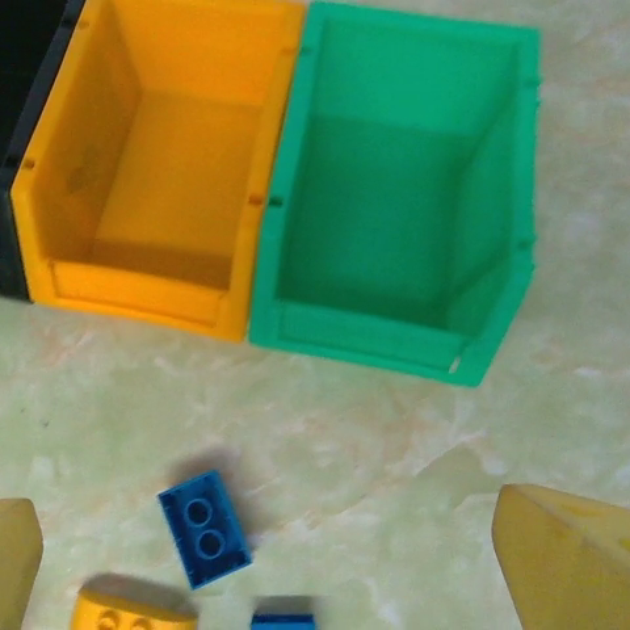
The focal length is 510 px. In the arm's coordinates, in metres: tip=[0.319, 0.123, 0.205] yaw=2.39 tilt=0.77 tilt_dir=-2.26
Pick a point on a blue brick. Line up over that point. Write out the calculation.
Blue brick: pixel (197, 508)
Spot straight below the gripper: (286, 500)
Error right in the image ≈ -0.044 m
Error up in the image ≈ -0.003 m
Image right, in the arm's axes = (cos(yaw), sin(yaw)) = (cos(2.39), sin(2.39)) = (-0.731, 0.683)
Image up, in the arm's axes = (-sin(yaw), cos(yaw)) = (-0.683, -0.731)
Move = error right * image right + error up * image up = -0.044 * (-0.731, 0.683) + (-0.003) * (-0.683, -0.731) = (0.034, -0.028) m
Target = tip + move = (0.319, 0.123) + (0.034, -0.028) = (0.353, 0.095) m
Length of the move = sqrt(0.034^2 + (-0.028)^2) = 0.044 m
Lined up to begin with (within 0.02 m)? 0.044 >= 0.02, so no
